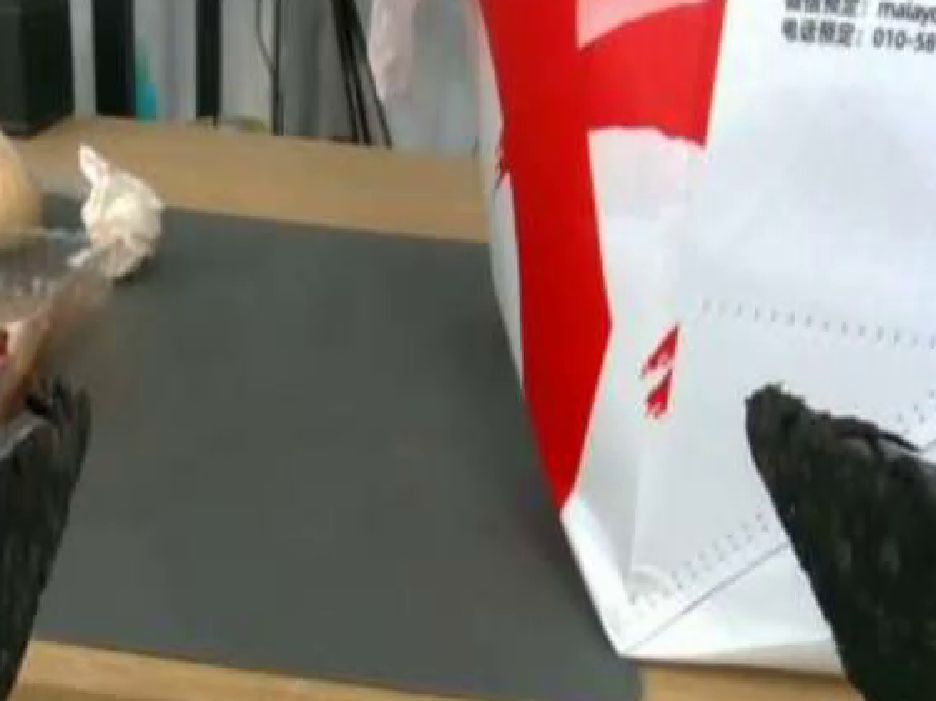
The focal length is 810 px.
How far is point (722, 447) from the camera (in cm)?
25.9
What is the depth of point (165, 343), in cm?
45.6
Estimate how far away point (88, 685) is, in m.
0.267
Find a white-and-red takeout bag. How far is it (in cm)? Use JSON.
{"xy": [818, 80], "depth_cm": 23.2}
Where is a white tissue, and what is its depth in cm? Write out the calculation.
Location: (120, 213)
Endpoints: (82, 212), (160, 209)
Apparent size = sqrt((160 - 82)^2 + (212 - 209)^2) = 78 px
Physical size: about 4.9 cm
Depth = focal length * physical size / apparent size = 810 * 4.9 / 78 = 50.9 cm
